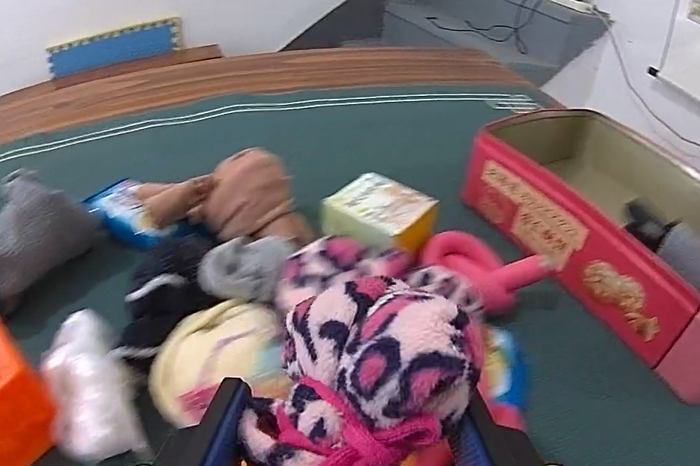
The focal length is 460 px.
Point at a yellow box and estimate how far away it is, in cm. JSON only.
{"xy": [380, 212], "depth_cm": 25.8}
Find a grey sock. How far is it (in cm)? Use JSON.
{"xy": [238, 270], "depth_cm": 20.6}
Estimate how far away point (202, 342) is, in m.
0.19
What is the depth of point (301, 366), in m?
0.11
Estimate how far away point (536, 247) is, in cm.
29.6
